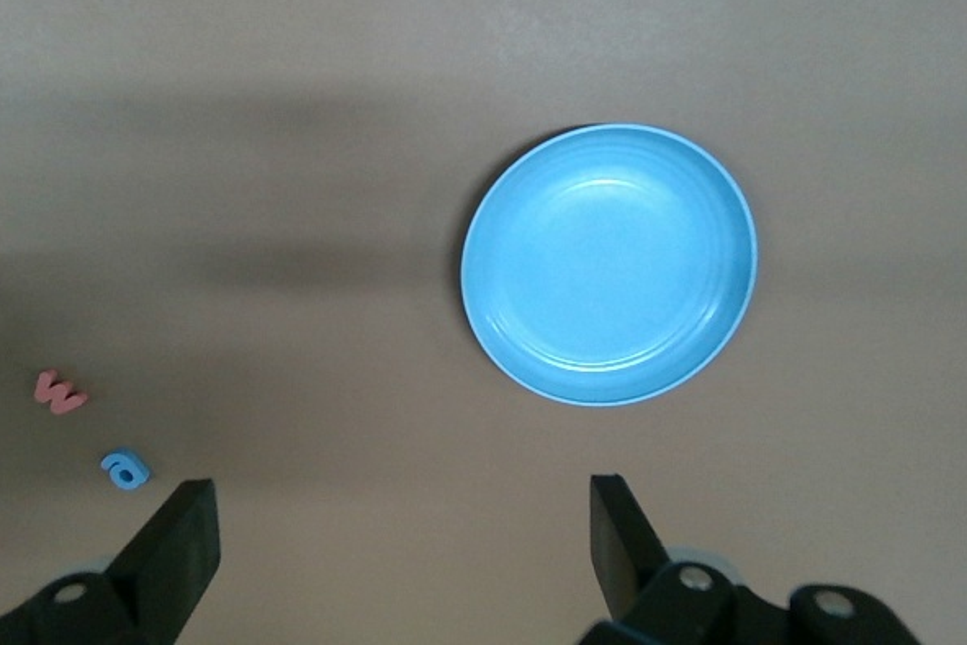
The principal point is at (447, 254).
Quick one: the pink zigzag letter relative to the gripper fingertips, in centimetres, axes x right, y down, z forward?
[-27.8, 4.1, 29.7]
